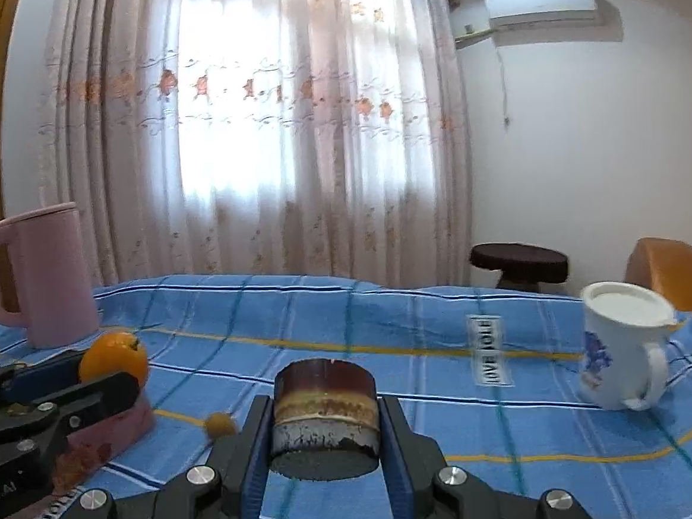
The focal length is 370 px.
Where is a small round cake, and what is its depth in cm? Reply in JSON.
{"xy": [326, 432], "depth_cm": 9.6}
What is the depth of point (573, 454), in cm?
21.1
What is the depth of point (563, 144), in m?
1.77
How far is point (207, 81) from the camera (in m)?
1.09
